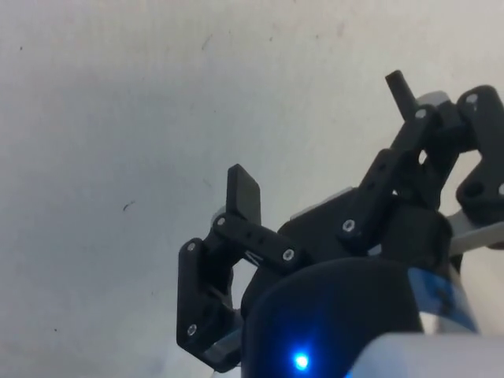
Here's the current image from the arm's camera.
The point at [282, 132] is 0.0 centimeters above the table.
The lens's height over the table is 35.9 centimeters.
